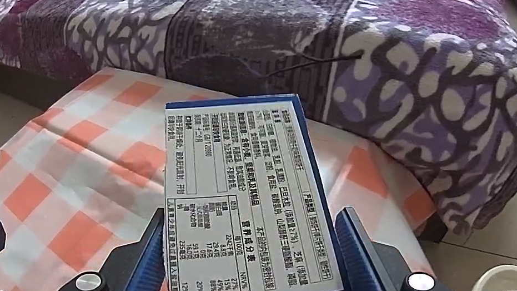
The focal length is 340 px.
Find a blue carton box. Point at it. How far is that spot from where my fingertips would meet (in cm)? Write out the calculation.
Where the fingertips would meet: at (260, 226), depth ≈ 12.9 cm
Blue carton box: at (252, 213), depth ≈ 10.9 cm
Forward = object depth - fingertip depth = 10.9 - 12.9 = -2.0 cm
Right of the fingertips ≈ -0.3 cm
Down from the fingertips ≈ -1.0 cm
Distance = √(forward² + right² + down²) = √((-2.0)² + (-0.3)² + (-1.0)²) = 2.3 cm
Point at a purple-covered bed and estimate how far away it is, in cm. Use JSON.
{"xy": [257, 2], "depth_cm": 48.1}
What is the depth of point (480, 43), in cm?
36.6
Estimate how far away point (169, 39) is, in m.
0.497
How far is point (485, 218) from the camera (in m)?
0.400
